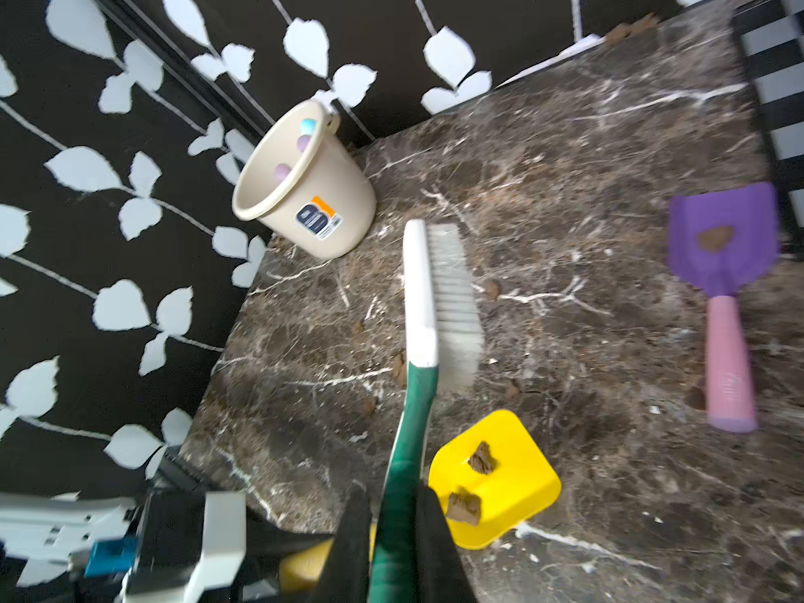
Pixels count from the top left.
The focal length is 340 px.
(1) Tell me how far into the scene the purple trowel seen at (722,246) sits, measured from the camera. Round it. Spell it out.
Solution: twenty-nine centimetres
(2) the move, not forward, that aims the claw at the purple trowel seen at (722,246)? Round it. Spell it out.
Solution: right by twenty-nine centimetres and up by zero centimetres
